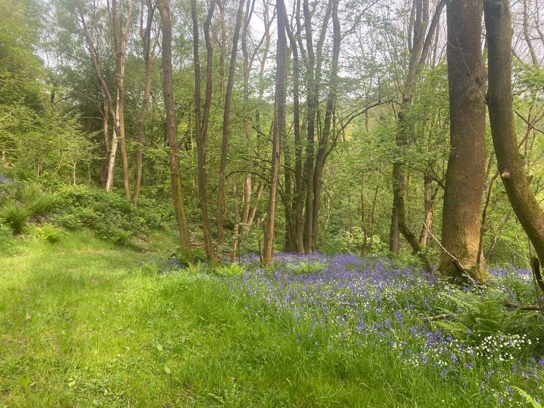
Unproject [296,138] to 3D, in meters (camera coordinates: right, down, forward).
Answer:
(0.96, -2.53, 10.53)

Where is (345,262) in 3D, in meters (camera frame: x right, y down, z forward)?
(2.10, 1.67, 7.81)

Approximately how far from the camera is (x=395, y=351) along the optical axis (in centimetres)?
275

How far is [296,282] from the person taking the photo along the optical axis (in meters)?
5.45

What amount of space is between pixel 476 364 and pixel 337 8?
11804 mm

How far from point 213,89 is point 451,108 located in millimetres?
8769

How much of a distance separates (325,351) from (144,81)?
77.3 feet

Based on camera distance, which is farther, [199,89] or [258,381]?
[199,89]

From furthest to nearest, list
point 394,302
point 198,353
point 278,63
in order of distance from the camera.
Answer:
point 278,63, point 394,302, point 198,353

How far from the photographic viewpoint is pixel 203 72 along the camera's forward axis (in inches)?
501

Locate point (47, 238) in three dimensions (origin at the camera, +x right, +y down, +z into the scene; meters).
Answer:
(-7.20, 1.10, 8.73)

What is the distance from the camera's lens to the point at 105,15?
1934 centimetres

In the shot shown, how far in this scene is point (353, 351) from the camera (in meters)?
2.89

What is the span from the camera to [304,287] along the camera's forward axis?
4.89m

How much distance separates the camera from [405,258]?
6.50 m

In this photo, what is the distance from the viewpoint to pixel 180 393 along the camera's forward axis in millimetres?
2641

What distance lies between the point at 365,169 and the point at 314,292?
15.9ft

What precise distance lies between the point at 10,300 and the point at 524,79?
1069 centimetres

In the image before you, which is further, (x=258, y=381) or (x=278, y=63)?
(x=278, y=63)

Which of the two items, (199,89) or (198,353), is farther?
(199,89)

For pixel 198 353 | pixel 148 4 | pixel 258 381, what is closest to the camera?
pixel 258 381

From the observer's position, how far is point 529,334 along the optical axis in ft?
9.14

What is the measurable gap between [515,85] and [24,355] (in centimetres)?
977
